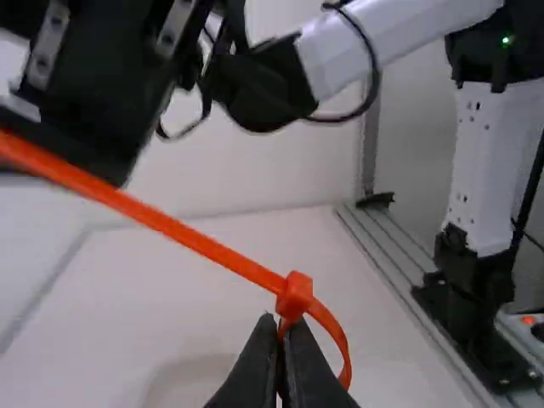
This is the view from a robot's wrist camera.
(1) Say whether the point at (300, 37) is located less than 500 mm from the camera that shot this.
Solution: Yes
(2) How far back from the lens is the point at (47, 382)? Use a full sentence.
Solution: The range from the camera to the point at (47, 382) is 480 mm.
(3) What's the camera's distance to the point at (39, 212)? Use a full sentence.
Solution: By my estimate, the point at (39, 212) is 723 mm from the camera.
(4) How far is the point at (238, 296) from me, looking through this camera? Use a full sentence.
Solution: Relative to the camera, the point at (238, 296) sits at a depth of 636 mm.
(5) Tell me the depth offset from the point at (459, 75) to the point at (434, 184). Use a full sentence.
Solution: In this image, the point at (434, 184) is behind the point at (459, 75) by roughly 684 mm.
(6) What's the distance between the point at (459, 75) and the point at (434, 184)? Use a full sentence.
Solution: The 3D distance between the point at (459, 75) and the point at (434, 184) comes to 748 mm.
